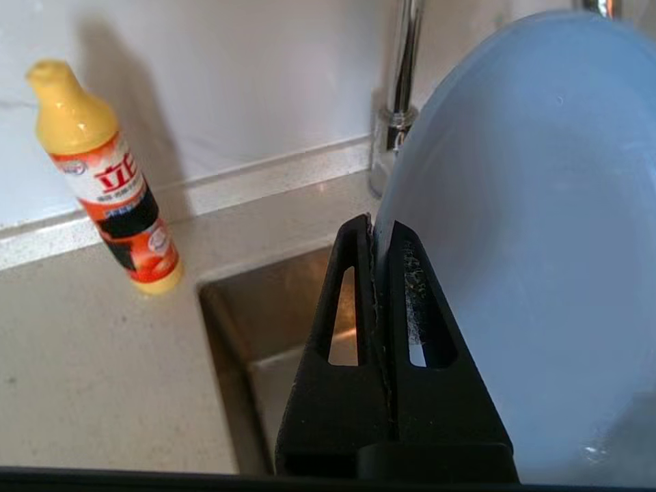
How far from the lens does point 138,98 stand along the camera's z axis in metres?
0.434

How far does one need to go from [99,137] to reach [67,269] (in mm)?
226

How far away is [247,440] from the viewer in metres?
0.425

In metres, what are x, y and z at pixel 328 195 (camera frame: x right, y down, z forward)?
(0.001, -0.061, 0.538)

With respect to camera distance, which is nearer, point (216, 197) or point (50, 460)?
point (50, 460)

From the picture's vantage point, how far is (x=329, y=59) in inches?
18.41

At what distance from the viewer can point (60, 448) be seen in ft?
1.196

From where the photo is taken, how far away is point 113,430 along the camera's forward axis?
1.219 ft

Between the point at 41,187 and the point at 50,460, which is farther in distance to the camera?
the point at 41,187

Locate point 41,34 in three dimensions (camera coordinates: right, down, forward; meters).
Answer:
(-0.241, -0.178, 0.369)

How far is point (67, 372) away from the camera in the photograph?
40.7 cm

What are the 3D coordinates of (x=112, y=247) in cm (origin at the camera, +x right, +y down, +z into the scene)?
(-19.5, 0.1, 39.9)

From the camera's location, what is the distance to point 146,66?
41.5cm

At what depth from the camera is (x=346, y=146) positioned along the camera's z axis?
0.537 meters

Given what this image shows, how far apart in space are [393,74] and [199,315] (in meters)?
0.319

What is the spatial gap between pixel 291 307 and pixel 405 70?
31.2 centimetres

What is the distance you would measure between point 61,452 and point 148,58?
0.355 m

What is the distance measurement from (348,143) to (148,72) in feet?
0.764

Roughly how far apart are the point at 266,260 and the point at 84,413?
225 millimetres

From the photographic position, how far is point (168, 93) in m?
0.439

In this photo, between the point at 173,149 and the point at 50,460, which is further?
the point at 173,149
